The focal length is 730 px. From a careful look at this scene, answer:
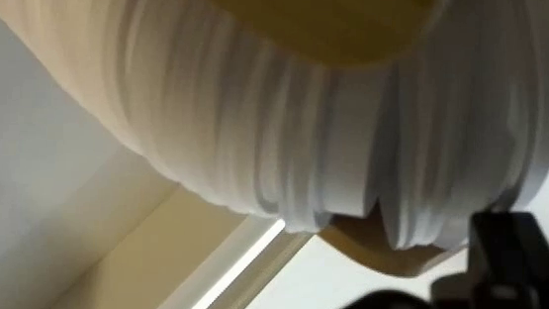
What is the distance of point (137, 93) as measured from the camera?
0.587 ft

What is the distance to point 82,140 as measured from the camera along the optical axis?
0.772 meters

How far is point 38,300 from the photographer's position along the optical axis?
2.825ft

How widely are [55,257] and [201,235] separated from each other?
167 millimetres

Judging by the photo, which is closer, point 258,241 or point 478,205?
point 478,205

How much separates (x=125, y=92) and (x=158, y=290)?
72.5cm

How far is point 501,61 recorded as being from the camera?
0.151 metres

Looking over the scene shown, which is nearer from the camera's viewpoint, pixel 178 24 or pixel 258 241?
pixel 178 24

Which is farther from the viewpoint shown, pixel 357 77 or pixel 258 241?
pixel 258 241

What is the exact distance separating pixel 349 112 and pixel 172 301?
0.751 meters

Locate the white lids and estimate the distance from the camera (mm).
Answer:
(462, 121), 155 mm

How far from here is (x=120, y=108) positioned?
186mm

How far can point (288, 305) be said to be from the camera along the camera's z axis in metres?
0.956

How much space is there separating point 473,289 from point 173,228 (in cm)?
81.5

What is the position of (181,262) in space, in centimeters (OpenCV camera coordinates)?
(-11.0, 13.1, 89.4)

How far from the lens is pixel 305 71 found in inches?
6.03

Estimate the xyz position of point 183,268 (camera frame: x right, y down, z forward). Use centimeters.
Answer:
(-10.7, 13.8, 88.8)

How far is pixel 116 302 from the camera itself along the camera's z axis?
2.877ft
